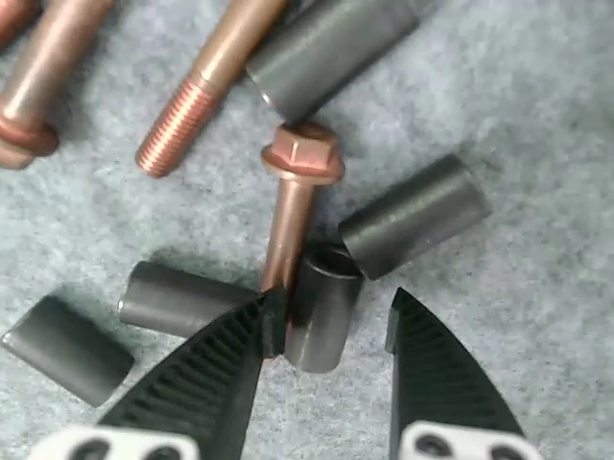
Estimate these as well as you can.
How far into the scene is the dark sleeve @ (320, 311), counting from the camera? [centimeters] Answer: 11.6 centimeters
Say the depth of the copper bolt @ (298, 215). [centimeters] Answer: 10.8 centimeters
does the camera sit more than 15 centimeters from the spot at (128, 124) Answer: No
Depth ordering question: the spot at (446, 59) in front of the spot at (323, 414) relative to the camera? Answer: Yes
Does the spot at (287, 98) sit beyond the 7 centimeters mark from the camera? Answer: Yes
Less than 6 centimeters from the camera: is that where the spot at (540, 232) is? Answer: No
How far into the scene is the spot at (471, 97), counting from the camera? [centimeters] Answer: 10.6 centimeters
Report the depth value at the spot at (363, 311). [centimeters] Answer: 13.4 centimeters
